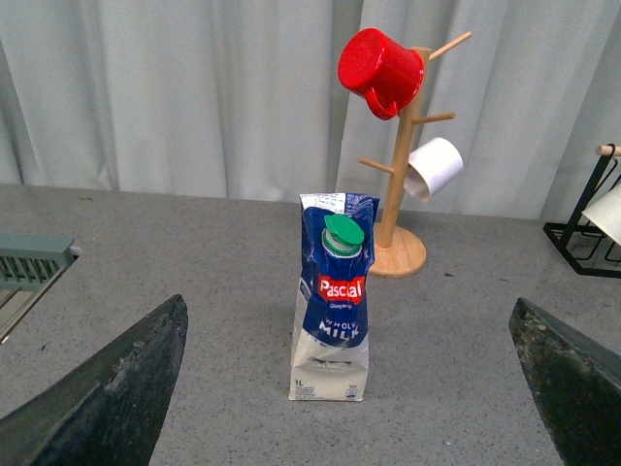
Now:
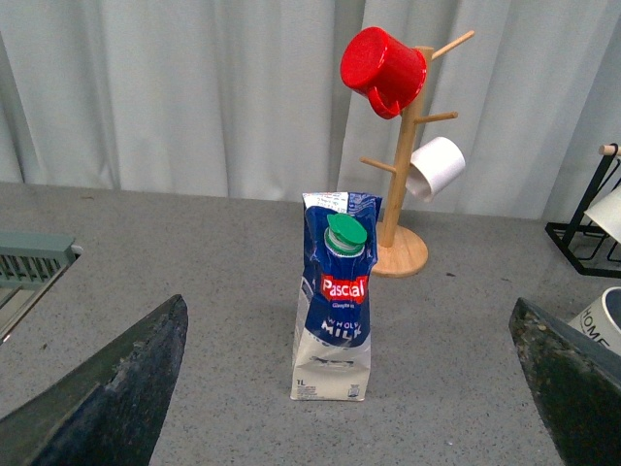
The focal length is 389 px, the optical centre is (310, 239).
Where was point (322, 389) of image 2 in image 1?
[320, 390]
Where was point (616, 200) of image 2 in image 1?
[613, 200]
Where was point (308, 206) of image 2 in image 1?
[305, 207]
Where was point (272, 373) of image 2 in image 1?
[270, 373]
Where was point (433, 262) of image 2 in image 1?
[431, 263]
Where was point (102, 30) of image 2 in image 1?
[100, 32]
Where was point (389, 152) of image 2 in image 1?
[387, 153]
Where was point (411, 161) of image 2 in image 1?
[409, 162]
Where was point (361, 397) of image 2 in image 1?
[359, 397]
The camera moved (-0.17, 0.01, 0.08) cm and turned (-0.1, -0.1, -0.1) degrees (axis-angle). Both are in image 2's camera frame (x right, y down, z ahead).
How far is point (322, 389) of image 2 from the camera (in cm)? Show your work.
In image 1: (320, 390)
Lens distortion: small
With the camera's turn undone = (320, 390) rotated by (0.1, 0.1, 0.1) degrees = (320, 389)
Disparity in x = 320 − 322 = -2 px, too small to triangulate
Estimated depth ≈ 37.4 cm
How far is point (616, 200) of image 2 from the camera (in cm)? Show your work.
In image 1: (613, 200)
Lens distortion: small
With the camera's turn undone = (613, 200) rotated by (0.1, 0.1, 0.1) degrees = (614, 200)
Disparity in x = 614 − 616 = -2 px, too small to triangulate
Estimated depth ≈ 54.0 cm
